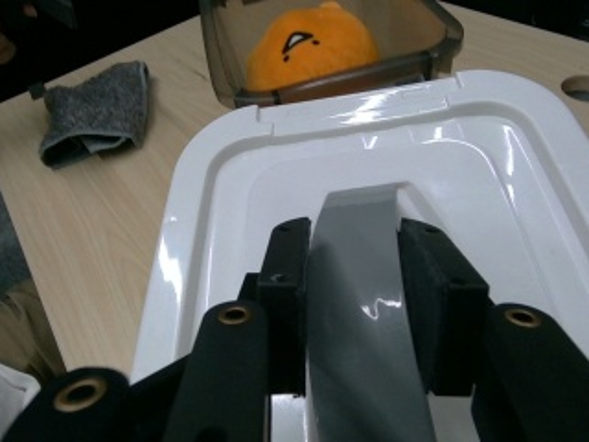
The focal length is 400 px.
1. How far from the camera would you say the spot at [137, 120] is? In centimeters, please. Leave out the unit.
44.6
2. nearer the camera? the spot at [24, 220] or the spot at [385, 266]
spot at [385, 266]
3. camera to the spot at [113, 81] distance pls
In centimeters, please. Leave out the unit.
48.1
4. i need the depth for the spot at [207, 89]
In centimeters, please. Leave out the unit.
50.9
5. How big is the depth gap between the spot at [258, 150] and the spot at [499, 337]? In centimeters, please. Leave out the unit.
11.8
6. Taking depth into account, what's the distance between the spot at [113, 81] and the spot at [24, 220]? In centimeters, please. Leave out the unit.
18.8
7. Length of the straight line joining the spot at [207, 89] and the spot at [258, 150]? In centimeters, please. Leave out the unit.
36.9
